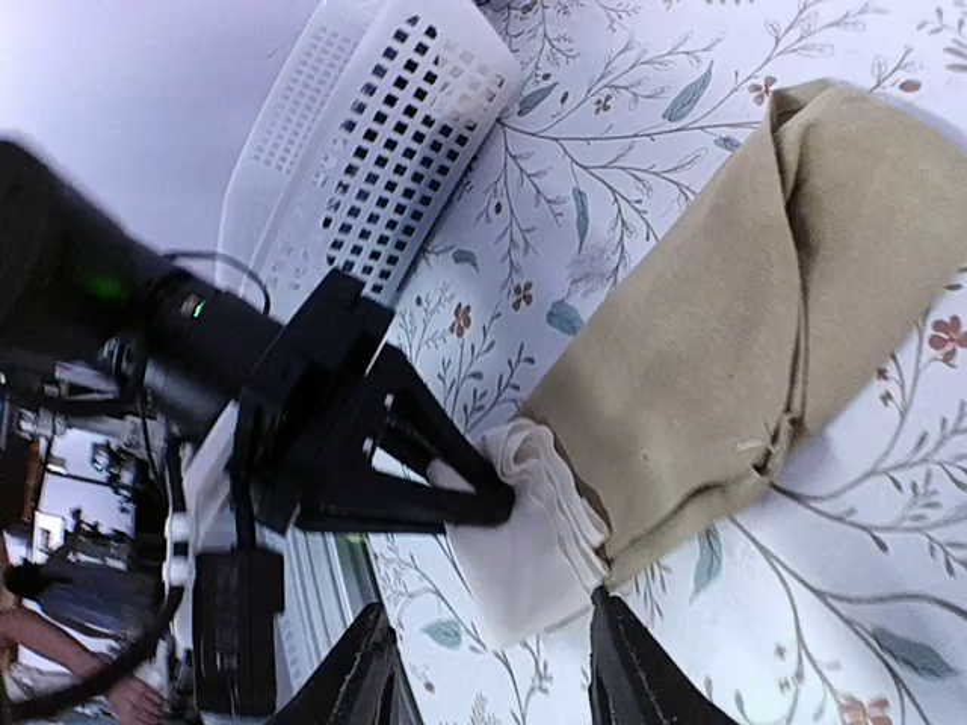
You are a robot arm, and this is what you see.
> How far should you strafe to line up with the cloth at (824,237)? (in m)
right: 0.095 metres
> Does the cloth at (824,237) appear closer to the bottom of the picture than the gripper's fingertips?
no
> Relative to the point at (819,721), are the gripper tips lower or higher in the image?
higher
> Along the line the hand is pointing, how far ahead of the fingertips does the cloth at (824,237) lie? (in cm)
6.2 centimetres
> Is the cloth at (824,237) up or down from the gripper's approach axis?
up
